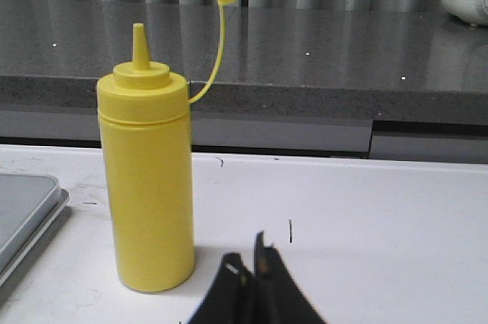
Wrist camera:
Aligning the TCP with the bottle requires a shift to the left.
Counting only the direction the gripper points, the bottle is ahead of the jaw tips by 19.6 cm.
